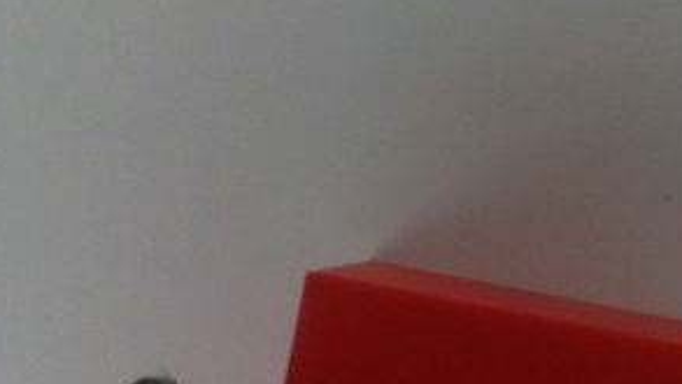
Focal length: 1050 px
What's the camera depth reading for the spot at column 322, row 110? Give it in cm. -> 16.4 cm
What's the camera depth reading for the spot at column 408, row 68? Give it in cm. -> 16.3 cm
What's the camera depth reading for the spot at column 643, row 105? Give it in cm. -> 15.8 cm
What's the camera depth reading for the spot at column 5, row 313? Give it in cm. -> 16.8 cm
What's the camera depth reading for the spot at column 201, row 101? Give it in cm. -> 16.7 cm
